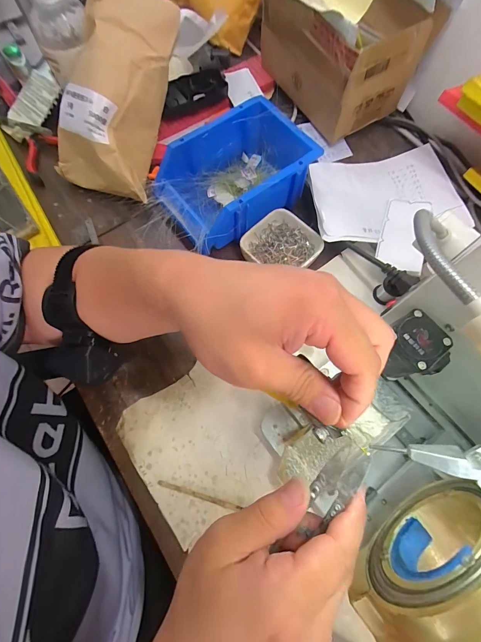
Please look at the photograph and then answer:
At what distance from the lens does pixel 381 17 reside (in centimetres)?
36.0

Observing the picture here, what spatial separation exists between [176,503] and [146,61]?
48.8 centimetres

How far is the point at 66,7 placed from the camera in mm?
361

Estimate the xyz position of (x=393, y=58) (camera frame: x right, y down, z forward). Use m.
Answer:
(0.182, -0.312, 0.363)

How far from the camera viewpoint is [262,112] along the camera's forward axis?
0.381 meters

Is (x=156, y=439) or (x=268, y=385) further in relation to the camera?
(x=156, y=439)

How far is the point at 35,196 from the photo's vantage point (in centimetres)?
42.7

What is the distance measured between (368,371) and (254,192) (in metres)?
0.251

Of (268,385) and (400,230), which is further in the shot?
(400,230)

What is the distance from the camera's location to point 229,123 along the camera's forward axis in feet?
1.226

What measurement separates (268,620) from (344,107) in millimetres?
505

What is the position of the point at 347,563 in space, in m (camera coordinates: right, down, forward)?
(0.056, 0.126, 0.160)

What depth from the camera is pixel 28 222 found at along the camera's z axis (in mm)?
389

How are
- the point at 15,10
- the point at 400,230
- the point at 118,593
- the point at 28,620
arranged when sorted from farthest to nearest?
1. the point at 15,10
2. the point at 400,230
3. the point at 118,593
4. the point at 28,620

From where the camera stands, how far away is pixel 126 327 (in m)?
0.243

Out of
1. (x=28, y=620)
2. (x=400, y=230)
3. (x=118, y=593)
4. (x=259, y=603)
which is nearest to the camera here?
(x=259, y=603)

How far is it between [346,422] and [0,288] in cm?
27.8

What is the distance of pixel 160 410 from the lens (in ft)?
1.106

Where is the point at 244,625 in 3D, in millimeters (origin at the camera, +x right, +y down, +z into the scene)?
(2, 150, 151)

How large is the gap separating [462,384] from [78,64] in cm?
57.0

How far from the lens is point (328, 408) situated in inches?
6.88

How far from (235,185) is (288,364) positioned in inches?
12.50

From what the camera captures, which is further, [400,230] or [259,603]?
[400,230]
